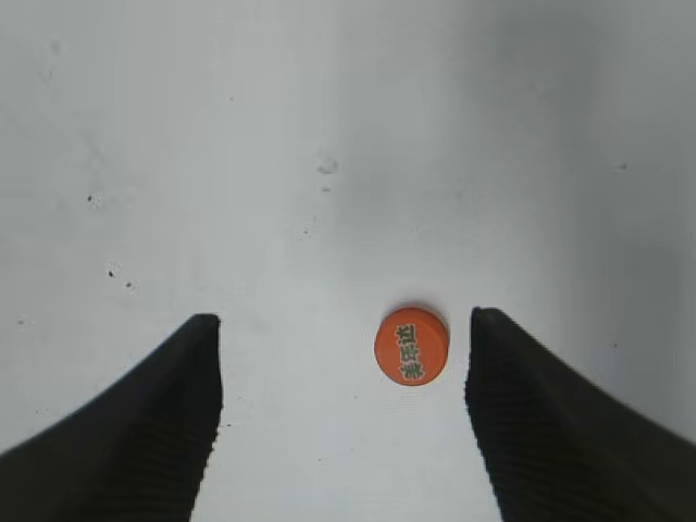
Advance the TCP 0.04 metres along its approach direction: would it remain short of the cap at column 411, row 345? Yes
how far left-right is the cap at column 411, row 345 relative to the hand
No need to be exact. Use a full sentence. The lateral move that lines the hand up with the cap at column 411, row 345 is 0.03 metres right.
